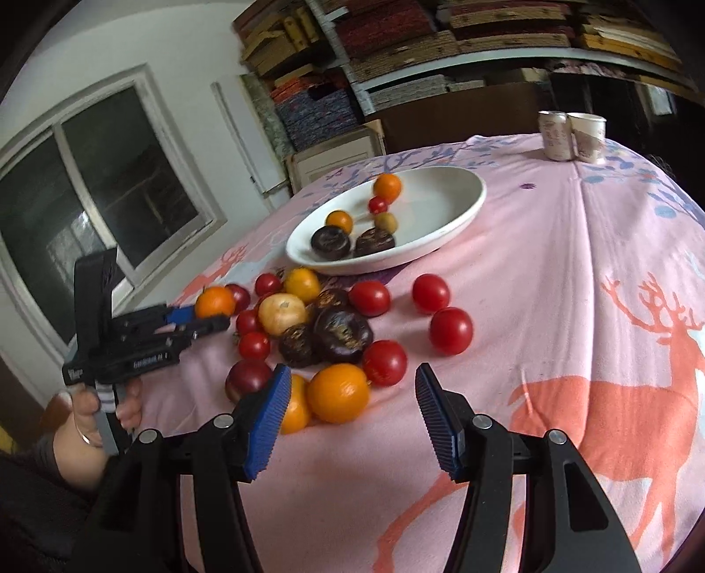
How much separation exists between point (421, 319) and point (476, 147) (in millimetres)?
520

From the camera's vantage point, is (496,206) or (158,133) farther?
(158,133)

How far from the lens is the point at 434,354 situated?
17.2cm

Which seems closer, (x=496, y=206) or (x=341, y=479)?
(x=341, y=479)

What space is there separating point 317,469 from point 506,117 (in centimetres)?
133.4

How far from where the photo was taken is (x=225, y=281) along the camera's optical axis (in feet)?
1.389

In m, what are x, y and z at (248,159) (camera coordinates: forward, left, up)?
(1.369, 0.633, 0.839)

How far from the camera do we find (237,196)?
4.499ft

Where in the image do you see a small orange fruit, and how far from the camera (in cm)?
(338, 392), 14.4 cm

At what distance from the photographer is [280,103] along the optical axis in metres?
1.374

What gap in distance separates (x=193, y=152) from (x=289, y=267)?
1.308 m

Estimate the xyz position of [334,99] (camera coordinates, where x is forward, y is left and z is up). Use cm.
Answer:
(123.8, 11.5, 114.9)

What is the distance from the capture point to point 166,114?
0.935 metres

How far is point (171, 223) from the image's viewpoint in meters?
1.178

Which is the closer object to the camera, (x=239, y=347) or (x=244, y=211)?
(x=239, y=347)

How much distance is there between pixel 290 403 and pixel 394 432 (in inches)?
2.48

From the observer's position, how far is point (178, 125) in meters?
0.988

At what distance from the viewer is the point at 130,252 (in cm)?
99.7
